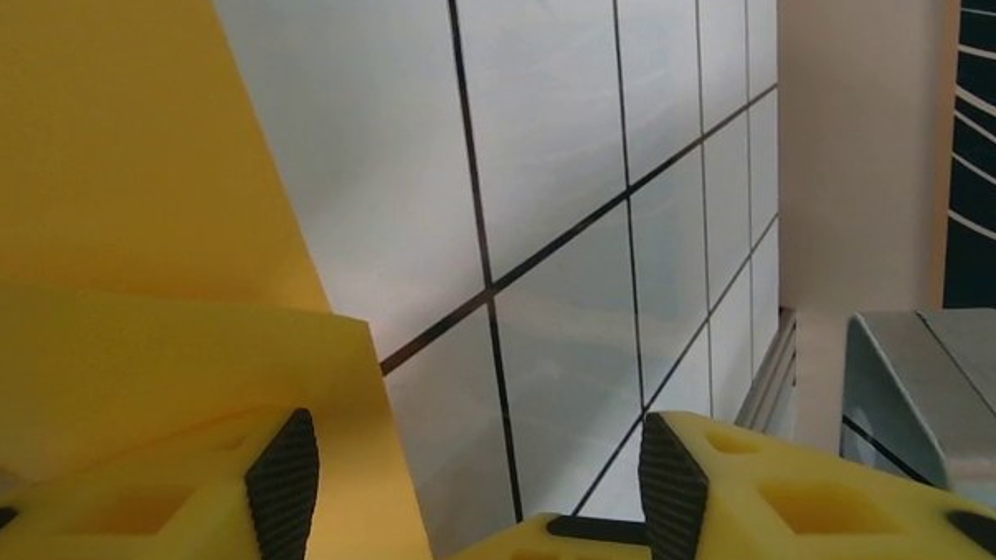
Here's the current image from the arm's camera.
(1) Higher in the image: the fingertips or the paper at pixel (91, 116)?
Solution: the paper at pixel (91, 116)
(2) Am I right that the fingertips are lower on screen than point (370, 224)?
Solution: yes
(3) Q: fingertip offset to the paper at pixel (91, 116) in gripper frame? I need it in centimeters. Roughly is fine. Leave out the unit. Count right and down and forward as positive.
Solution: (-5, -4, 2)
